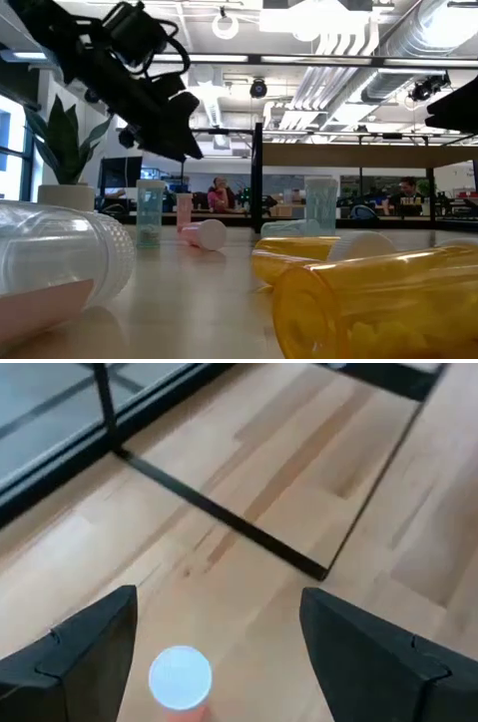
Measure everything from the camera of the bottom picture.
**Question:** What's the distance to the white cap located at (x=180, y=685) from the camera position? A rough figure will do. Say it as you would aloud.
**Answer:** fifteen centimetres

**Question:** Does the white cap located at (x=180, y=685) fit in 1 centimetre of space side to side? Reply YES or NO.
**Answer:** NO

